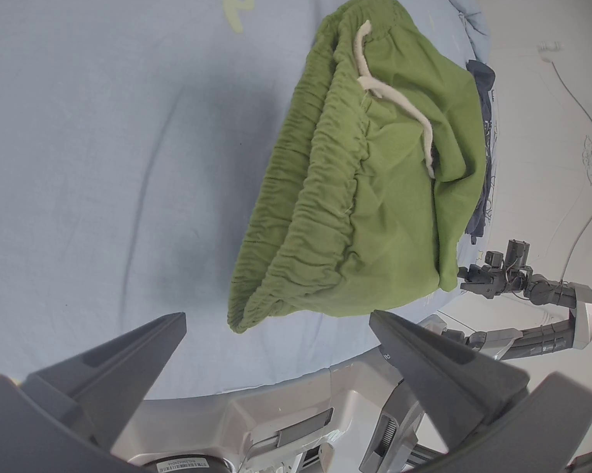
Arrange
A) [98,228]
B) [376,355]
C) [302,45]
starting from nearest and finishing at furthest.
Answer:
1. [98,228]
2. [302,45]
3. [376,355]

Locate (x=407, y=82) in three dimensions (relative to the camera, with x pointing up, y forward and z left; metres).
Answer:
(0.118, 0.120, -0.091)

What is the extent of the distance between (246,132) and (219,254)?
0.07 meters

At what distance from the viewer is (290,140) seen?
0.276ft

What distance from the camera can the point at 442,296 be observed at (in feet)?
1.59

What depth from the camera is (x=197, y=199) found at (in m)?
0.09

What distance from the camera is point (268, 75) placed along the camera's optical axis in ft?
0.32

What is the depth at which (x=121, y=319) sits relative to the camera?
83mm

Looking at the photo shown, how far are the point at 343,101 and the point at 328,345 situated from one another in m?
0.22

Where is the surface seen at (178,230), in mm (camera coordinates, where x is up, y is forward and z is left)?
(3, 91, 59)

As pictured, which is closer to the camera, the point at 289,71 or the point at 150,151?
the point at 150,151

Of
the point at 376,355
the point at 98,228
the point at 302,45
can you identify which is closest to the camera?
the point at 98,228

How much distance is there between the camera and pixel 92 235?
67 millimetres

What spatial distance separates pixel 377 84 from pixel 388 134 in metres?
0.03

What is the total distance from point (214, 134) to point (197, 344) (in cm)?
12.9

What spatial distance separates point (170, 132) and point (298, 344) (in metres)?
0.19

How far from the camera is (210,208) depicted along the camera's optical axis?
9.9cm

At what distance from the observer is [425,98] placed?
0.13 meters

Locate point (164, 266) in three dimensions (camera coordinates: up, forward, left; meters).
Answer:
(-0.017, 0.092, 0.069)

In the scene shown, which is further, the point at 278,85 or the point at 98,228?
the point at 278,85

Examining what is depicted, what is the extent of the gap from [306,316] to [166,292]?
0.11 metres

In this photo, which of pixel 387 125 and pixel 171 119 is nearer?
pixel 171 119

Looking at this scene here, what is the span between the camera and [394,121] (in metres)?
0.12
